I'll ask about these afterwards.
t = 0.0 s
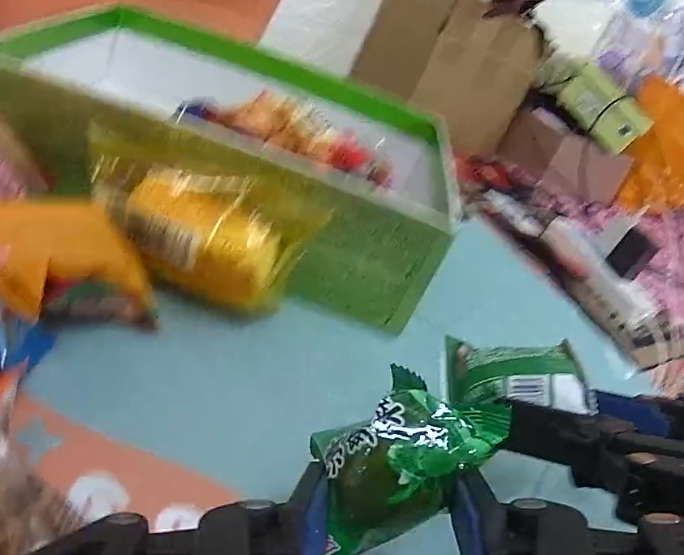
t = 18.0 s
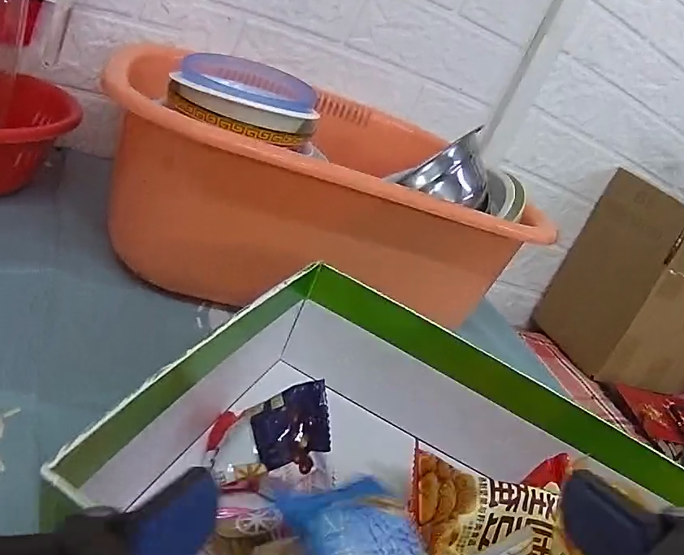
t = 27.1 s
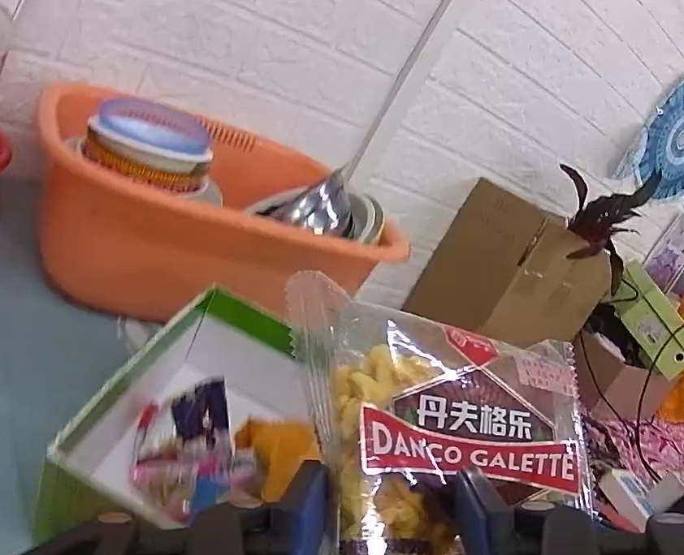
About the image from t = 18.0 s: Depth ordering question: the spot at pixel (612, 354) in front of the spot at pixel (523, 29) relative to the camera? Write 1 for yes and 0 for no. 0
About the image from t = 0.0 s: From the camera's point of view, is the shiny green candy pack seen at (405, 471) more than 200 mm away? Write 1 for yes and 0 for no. 0
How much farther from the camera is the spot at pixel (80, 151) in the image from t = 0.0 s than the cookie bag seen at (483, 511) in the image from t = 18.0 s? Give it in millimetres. 39 mm
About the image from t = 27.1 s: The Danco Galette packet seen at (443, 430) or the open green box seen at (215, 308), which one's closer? the Danco Galette packet
